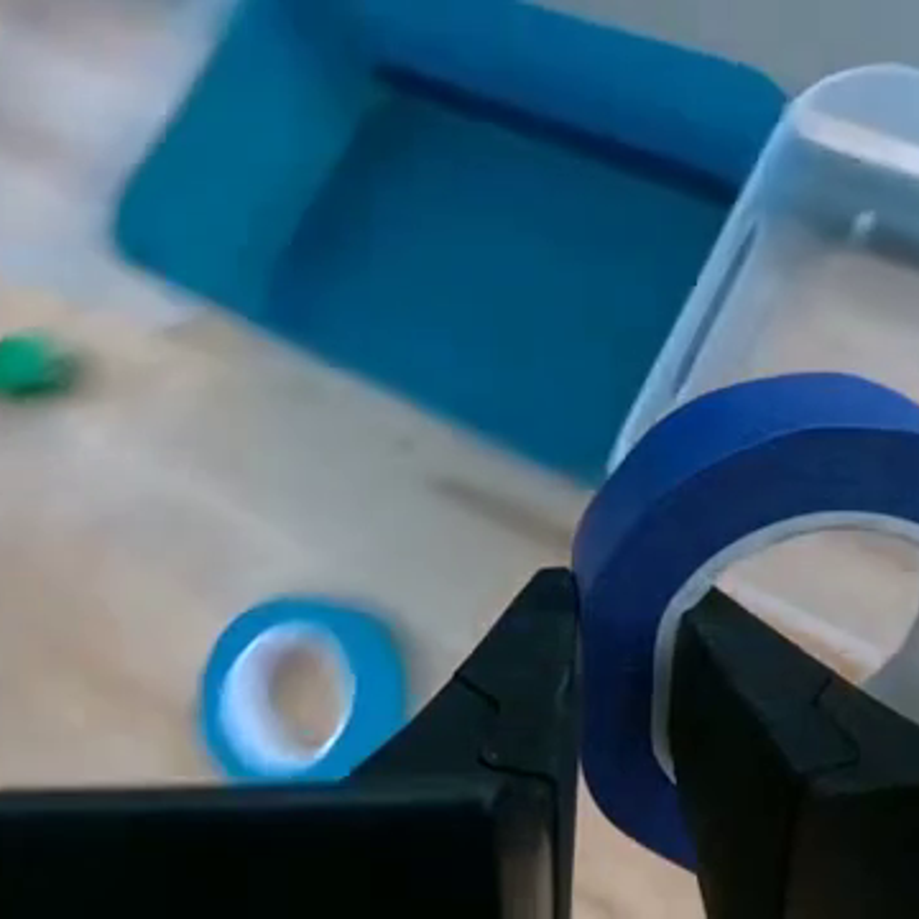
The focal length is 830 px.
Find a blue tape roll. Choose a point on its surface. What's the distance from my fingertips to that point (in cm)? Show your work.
Where the fingertips would meet: at (630, 603), depth ≈ 10.9 cm
Blue tape roll: at (292, 624), depth ≈ 25.6 cm
Forward = object depth - fingertip depth = 25.6 - 10.9 = 14.7 cm
Right of the fingertips ≈ -9.0 cm
Down from the fingertips ≈ 3.2 cm
Total distance = sqrt(forward^2 + right^2 + down^2) = sqrt(14.7^2 + (-9.0)^2 + 3.2^2) = 17.5 cm
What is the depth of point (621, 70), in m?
0.258
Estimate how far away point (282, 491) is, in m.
0.296
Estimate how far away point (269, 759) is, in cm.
24.7
